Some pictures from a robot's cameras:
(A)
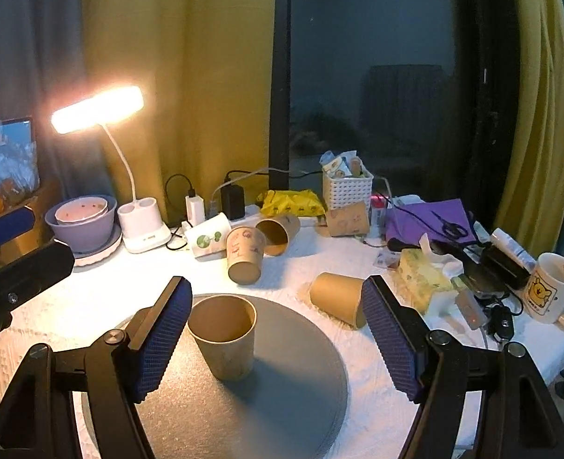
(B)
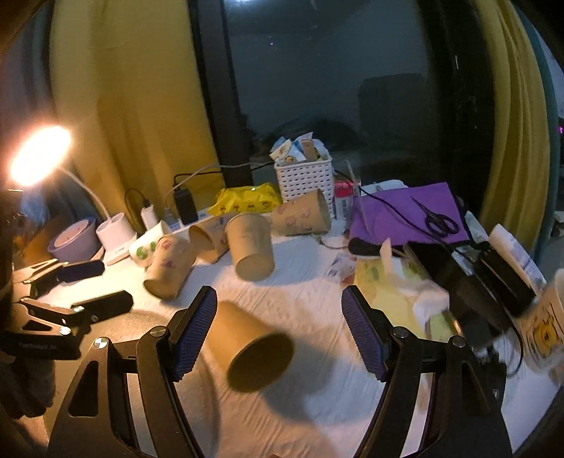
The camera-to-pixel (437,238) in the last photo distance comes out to 251 mm.
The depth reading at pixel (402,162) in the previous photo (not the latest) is 943 mm.
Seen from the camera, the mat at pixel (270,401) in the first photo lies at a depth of 271 mm.
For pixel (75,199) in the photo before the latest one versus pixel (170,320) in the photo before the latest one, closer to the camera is pixel (170,320) in the photo before the latest one.
